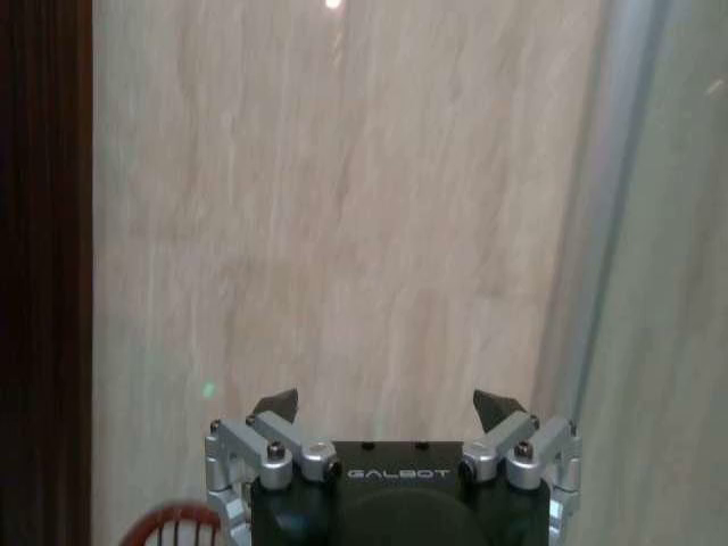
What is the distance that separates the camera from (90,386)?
1.180ft

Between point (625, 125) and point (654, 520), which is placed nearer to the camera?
point (625, 125)

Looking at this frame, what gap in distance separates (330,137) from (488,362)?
23.8 cm

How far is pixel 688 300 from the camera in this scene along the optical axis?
389mm

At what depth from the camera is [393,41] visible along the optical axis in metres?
0.34

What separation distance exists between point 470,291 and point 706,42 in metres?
0.29

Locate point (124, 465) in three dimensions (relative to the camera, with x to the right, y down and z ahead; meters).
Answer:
(-0.249, 0.141, 0.371)

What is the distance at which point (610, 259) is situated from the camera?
346 mm

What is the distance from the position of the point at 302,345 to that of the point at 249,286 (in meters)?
0.07

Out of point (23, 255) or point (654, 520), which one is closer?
point (23, 255)

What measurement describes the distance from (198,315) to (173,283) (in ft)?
0.11

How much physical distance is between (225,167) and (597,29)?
375mm

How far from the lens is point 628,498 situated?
411 millimetres

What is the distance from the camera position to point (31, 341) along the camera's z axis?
333 mm

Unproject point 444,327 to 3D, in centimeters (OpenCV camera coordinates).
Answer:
(7.8, 3.5, 38.2)

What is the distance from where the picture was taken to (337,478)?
0.406 ft

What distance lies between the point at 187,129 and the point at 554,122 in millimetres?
357

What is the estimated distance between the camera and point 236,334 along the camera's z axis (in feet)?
1.20

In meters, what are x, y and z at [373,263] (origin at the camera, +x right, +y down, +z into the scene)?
(0.005, -0.014, 0.368)

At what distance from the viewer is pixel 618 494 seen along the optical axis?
409 millimetres
